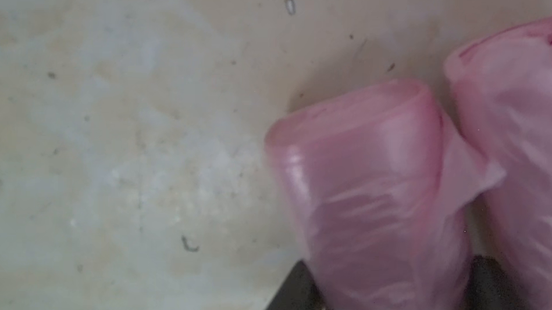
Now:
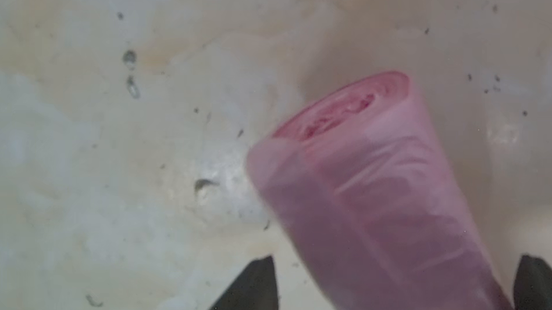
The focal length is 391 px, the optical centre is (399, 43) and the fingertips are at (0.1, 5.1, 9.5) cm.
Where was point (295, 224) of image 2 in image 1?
[514, 139]
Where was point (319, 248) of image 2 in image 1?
[529, 173]
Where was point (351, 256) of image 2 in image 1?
out of view
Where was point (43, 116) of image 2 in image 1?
[185, 22]
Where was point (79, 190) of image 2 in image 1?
[205, 111]
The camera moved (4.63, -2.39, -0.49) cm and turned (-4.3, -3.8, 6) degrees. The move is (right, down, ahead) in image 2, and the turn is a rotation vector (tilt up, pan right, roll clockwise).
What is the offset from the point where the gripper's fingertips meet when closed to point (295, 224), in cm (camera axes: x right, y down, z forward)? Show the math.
Match in image 1: (514, 139)
Lens distortion: small
With the camera's turn undone = (514, 139) rotated by (4.3, 3.8, -6) degrees = (549, 96)
Disparity in x = 549 - 295 = 254 px
Pixels from centre = 549 - 399 = 150 px
Depth = (focal length · move right - pixels from centre · move ahead) / disparity = (391 · 4.63 - 150 · (-0.49)) / 254 = (1810.33 - (-73.5)) / 254 = 1883.83 / 254 = 7.4 cm
Right of the camera ≈ -2.0 cm
Down from the camera ≈ 3.2 cm
From the fingertips = (right, down, depth) - fingertips = (-2.0, 3.2, 7.4) - (0.1, 5.1, 9.5) = (-2.1, -1.9, -2.1) cm
Between the fingers? no
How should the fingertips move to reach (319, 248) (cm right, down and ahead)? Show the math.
Match in image 1: (529, 173)
Lens distortion: small
With the camera's turn undone = (529, 173) rotated by (4.3, 3.8, -6) degrees = (567, 128)
Disparity in x = 567 - 319 = 248 px
Pixels from centre = 567 - 399 = 168 px
Depth = (focal length · move right - pixels from centre · move ahead) / disparity = (391 · 4.63 - 168 · (-0.49)) / 248 = (1810.33 - (-82.32)) / 248 = 1892.65 / 248 = 7.6 cm
Right of the camera ≈ -1.6 cm
Down from the camera ≈ 3.7 cm
From the fingertips = (right, down, depth) - fingertips = (-1.6, 3.7, 7.6) - (0.1, 5.1, 9.5) = (-1.7, -1.4, -1.9) cm
Between the fingers? no
